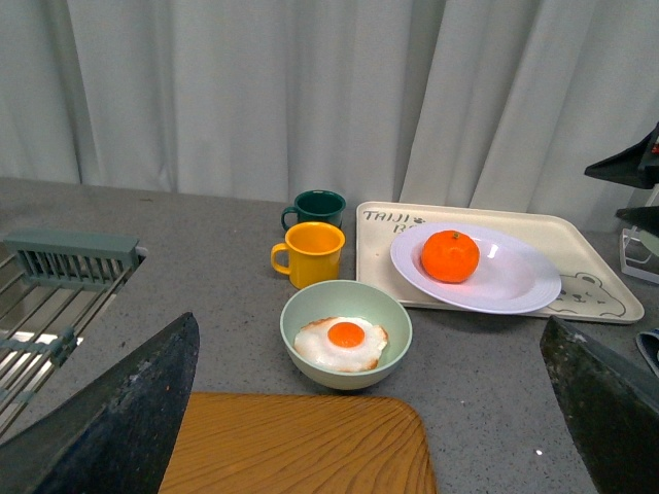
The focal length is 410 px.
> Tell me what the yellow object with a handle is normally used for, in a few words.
Drinking hot beverages
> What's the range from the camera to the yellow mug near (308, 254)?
Approximately 505mm.
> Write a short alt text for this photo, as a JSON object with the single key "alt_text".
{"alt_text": "A grey table with two mugs, a bowl holding a fried egg, an orange fruit on a plate and a cream tray, seen from a gripper's camera."}
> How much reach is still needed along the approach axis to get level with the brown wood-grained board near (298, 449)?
139mm from the fingertips.
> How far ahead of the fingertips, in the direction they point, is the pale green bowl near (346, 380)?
That'd be 188mm.
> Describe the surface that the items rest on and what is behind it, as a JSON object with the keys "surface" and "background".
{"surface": "dark grey speckled tabletop", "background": "pale grey curtain"}
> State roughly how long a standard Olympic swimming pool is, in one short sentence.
An Olympic swimming pool is 50 metres long.
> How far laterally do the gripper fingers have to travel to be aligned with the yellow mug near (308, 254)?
Just about 35mm to the left.
